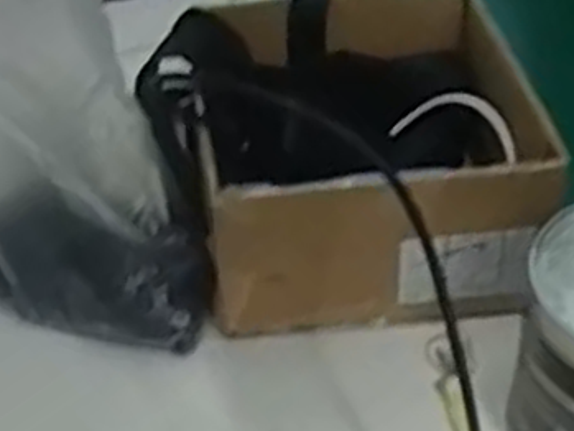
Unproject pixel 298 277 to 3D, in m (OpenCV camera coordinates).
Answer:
(0.006, 0.033, 0.590)

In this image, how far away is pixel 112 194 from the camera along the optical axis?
2.027 feet

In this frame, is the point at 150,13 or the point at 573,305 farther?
the point at 150,13

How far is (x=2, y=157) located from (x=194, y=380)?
0.550 feet

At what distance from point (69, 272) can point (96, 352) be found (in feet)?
0.158

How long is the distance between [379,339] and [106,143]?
0.606ft

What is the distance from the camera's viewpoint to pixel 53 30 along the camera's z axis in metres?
0.612

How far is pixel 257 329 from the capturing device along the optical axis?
609 millimetres

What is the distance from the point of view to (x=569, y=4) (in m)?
1.519

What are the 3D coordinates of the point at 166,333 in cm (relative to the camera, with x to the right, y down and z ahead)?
(-6.6, 6.4, 60.1)

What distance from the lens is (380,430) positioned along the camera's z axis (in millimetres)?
546

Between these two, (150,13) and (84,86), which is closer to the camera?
(84,86)

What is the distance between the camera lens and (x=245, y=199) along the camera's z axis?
55.1 centimetres

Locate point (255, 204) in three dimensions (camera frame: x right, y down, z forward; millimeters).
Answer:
(-16, -5, 554)

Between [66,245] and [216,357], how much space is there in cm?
10.5

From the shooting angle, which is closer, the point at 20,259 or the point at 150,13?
the point at 20,259

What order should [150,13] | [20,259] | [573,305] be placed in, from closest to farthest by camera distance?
[573,305] < [20,259] < [150,13]

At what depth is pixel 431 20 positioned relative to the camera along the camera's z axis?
716 mm

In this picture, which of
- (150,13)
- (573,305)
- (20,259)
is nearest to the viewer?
(573,305)

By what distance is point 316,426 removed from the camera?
0.560 m

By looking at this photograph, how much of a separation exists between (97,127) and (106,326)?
110mm

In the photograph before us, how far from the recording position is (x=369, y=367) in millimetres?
581

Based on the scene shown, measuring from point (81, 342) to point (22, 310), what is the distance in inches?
1.96
